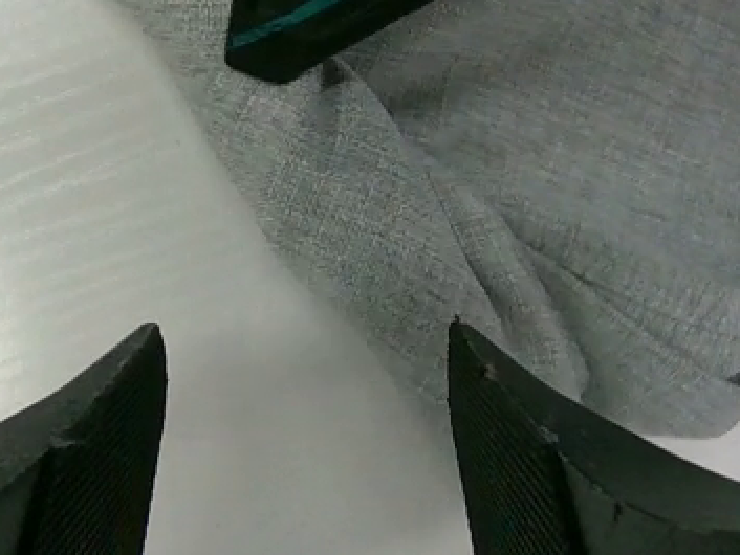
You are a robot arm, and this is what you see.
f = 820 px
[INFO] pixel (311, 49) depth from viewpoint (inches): 5.7
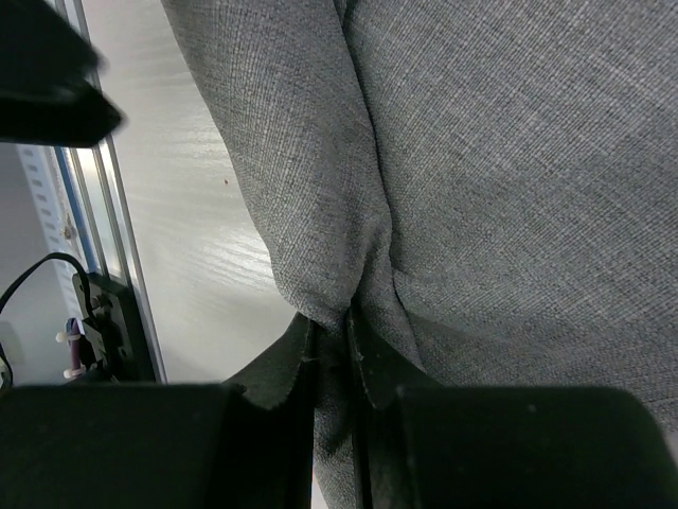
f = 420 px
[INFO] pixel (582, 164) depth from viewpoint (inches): 3.9
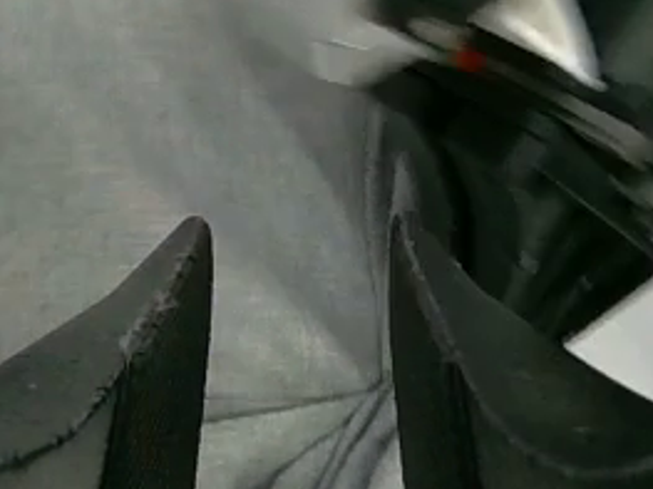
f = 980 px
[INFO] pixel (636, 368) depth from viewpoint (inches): 14.8
